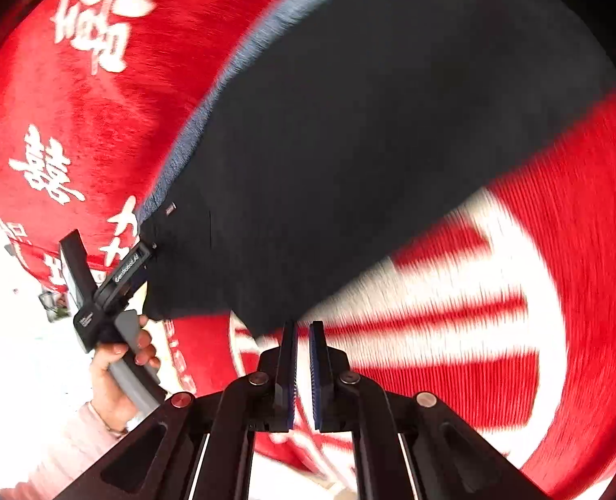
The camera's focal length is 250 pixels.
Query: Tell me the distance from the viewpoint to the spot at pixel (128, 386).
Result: About 19.3 centimeters
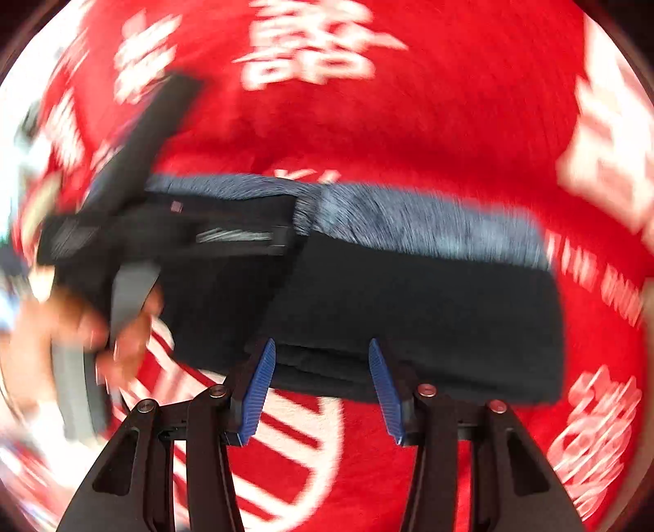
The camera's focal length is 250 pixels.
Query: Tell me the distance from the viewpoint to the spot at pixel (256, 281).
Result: About 21.6 centimeters
